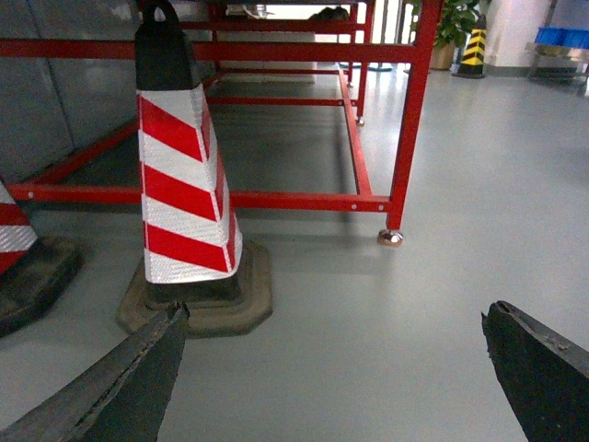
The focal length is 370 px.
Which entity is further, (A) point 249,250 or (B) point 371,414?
(A) point 249,250

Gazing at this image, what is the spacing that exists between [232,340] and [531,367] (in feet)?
2.621

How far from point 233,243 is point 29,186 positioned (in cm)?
77.4

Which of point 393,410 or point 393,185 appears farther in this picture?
point 393,185

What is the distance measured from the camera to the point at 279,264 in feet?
3.498

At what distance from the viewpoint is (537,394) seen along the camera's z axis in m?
0.082

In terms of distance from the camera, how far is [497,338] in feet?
0.313

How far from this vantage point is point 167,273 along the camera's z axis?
2.706 feet

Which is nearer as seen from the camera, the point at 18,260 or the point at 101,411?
the point at 101,411

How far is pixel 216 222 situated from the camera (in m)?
0.795

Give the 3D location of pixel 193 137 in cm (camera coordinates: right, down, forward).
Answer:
(-20.8, -17.7, 71.6)

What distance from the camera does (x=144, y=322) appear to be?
0.824 metres

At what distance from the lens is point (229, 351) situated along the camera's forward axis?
31.30 inches

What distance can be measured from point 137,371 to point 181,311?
0.023 m

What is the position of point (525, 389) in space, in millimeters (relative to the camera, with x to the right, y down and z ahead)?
(52, 37, 85)

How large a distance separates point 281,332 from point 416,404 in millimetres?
318

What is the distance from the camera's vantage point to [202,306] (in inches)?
34.02

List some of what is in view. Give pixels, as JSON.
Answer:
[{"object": "potted plant", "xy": [451, 22]}, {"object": "yellow-and-black post", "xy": [474, 51]}]
